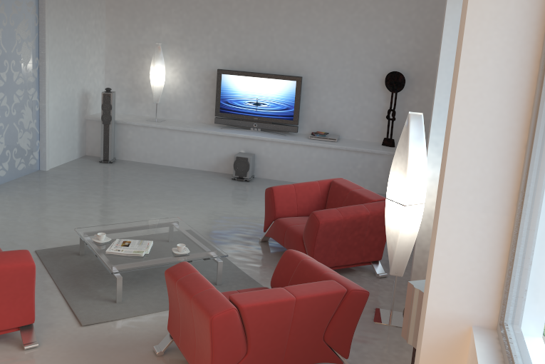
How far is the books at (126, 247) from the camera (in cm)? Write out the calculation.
Endpoints: (109, 246), (151, 248)
Actual span ≈ 38.2 cm
Apparent span = √((151 - 109)² + (248 - 246)²) = 42 px
Focal length ≈ 630 px
Depth = focal length · actual span / apparent span = 630 · 38.2 / 42 = 573.0 cm
